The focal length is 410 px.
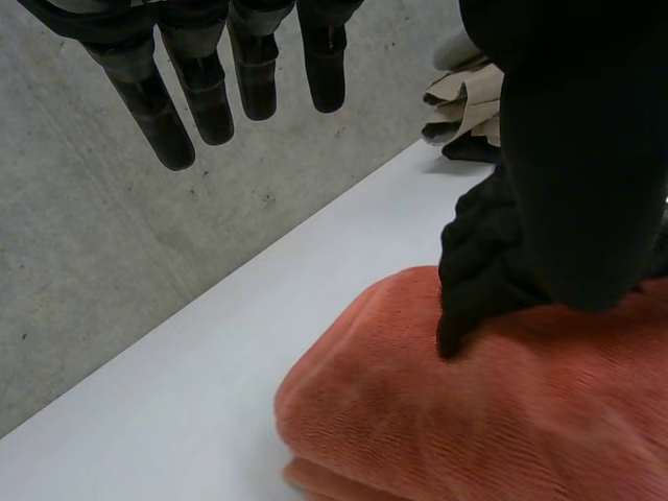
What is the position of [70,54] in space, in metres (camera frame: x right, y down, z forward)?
(-0.371, -0.280, 0.570)

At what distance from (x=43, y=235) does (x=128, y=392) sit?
0.265m

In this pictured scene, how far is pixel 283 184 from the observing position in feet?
2.513

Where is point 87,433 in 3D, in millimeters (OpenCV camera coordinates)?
(-271, 196, 443)

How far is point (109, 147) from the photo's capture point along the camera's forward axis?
60.5 centimetres

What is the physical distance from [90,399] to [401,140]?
2.466 feet

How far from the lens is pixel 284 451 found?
0.286 m

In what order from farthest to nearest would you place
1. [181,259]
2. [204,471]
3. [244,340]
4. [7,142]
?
[181,259] → [7,142] → [244,340] → [204,471]

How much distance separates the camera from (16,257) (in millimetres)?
553

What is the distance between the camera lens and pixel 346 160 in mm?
840

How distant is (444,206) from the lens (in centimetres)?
52.4

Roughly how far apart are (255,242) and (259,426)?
0.458 meters

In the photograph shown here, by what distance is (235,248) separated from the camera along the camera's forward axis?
2.374 ft

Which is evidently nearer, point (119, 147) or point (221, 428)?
point (221, 428)

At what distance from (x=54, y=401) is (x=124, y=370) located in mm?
128

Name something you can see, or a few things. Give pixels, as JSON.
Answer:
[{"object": "cloth", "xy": [500, 408]}]

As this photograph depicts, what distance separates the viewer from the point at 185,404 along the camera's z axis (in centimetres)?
39.8

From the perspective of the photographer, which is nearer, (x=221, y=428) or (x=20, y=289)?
(x=221, y=428)
